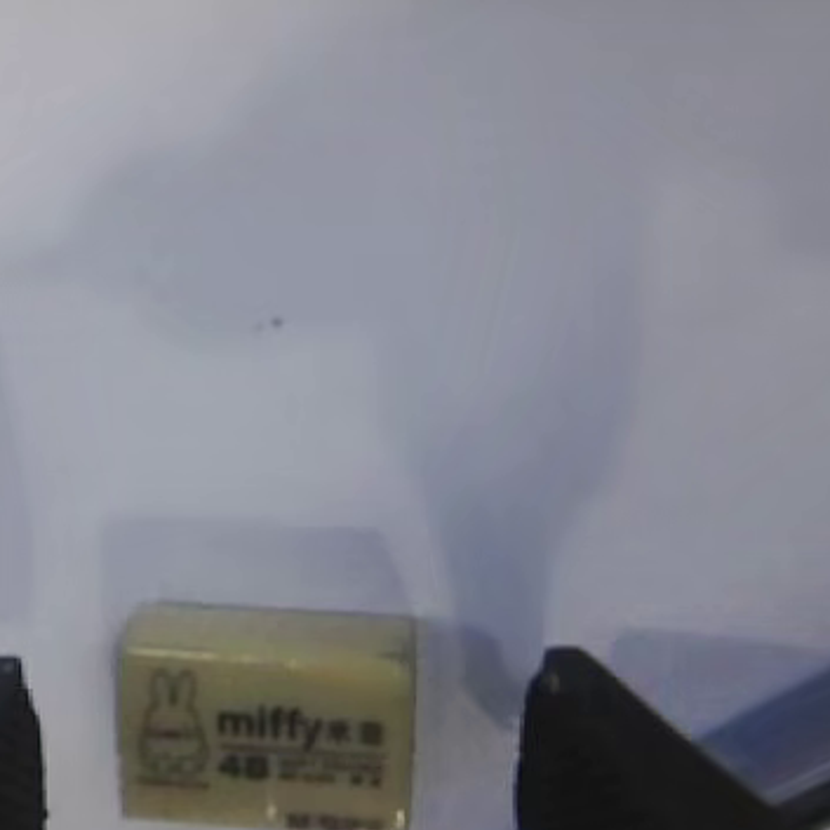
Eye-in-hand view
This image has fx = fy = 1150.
**Question:** Say the depth of the yellow eraser.
**Answer:** 4.8 inches

